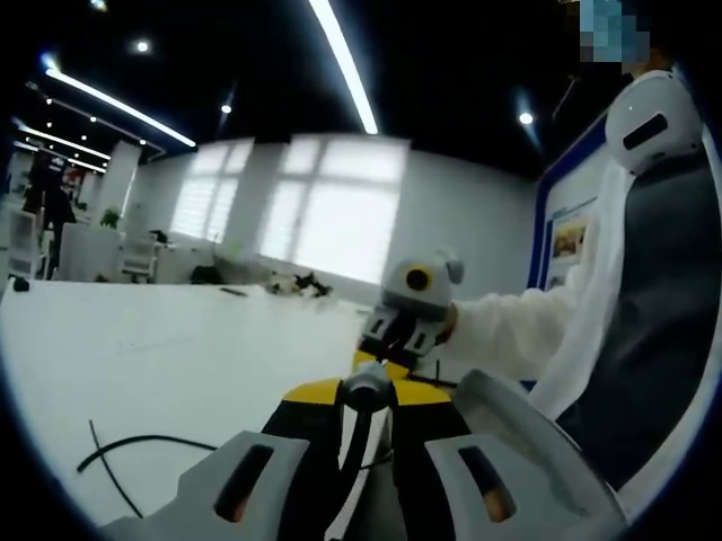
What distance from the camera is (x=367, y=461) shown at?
0.314m

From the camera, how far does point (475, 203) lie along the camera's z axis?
2.210 meters

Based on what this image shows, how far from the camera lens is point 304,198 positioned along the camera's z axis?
2.559 metres

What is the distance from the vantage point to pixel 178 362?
1.367 ft

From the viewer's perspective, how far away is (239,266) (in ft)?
8.679

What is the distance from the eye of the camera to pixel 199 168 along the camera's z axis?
9.595ft

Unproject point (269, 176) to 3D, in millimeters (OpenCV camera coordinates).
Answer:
(-1193, -1215, 2661)

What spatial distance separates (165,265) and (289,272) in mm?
1686

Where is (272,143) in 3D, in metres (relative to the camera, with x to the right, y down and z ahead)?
(-1.218, -1.720, 2.677)

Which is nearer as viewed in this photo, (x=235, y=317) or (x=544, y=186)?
(x=235, y=317)

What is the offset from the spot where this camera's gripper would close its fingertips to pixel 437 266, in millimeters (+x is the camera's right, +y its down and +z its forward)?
(75, -66, 134)

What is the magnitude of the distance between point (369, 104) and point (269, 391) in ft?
7.322

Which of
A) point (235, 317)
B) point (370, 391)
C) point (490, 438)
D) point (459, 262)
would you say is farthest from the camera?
point (235, 317)

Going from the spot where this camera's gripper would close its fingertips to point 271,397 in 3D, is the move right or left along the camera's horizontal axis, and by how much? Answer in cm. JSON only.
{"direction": "left", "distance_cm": 20.6}

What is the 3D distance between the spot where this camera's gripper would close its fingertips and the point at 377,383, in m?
0.019

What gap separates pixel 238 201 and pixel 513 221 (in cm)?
329.6

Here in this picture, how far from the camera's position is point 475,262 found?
86.64 inches

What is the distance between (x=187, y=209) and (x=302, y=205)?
213.2 centimetres

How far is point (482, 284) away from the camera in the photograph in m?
2.184

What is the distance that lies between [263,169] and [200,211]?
4.004 ft

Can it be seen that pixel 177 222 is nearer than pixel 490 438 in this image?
No

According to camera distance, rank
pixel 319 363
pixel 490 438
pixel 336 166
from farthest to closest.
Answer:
pixel 336 166 > pixel 319 363 > pixel 490 438

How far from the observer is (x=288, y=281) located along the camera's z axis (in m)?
1.696

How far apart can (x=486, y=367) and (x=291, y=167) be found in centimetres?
290.2

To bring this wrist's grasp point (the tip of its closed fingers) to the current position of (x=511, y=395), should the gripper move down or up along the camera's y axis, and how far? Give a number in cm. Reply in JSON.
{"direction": "down", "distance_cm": 7.7}

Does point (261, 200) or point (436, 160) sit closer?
point (436, 160)

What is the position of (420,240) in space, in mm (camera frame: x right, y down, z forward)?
(555, -323, 2316)
